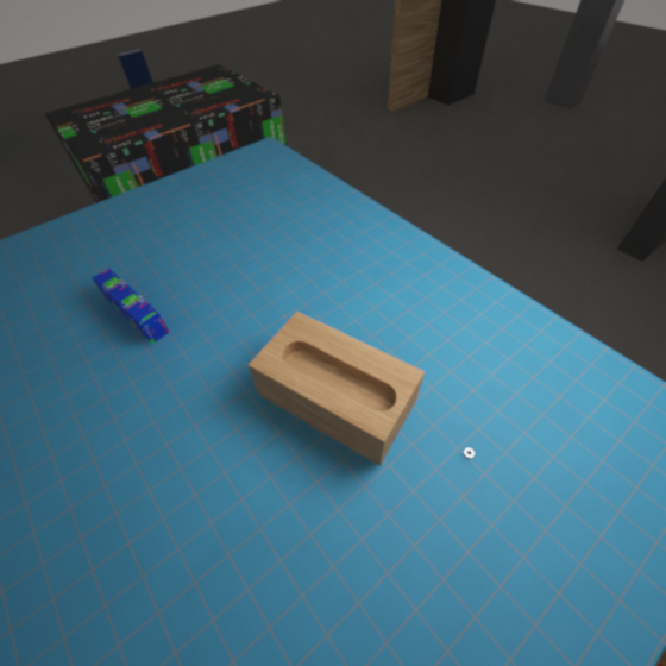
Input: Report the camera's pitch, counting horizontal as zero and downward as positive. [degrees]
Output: 52
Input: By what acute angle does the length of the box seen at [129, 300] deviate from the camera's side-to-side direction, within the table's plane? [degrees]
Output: 42
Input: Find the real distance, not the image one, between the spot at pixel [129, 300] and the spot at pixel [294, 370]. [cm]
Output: 28.2
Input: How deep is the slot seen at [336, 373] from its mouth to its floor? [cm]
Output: 1.9
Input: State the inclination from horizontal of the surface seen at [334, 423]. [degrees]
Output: 90
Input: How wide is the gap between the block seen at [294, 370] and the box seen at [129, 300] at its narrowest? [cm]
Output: 17.7
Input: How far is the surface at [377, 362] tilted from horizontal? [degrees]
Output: 0
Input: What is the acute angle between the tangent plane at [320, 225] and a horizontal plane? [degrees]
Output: 0
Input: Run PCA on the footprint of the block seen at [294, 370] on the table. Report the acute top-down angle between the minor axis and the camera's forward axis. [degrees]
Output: 32
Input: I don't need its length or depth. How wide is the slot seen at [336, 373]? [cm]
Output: 3.7
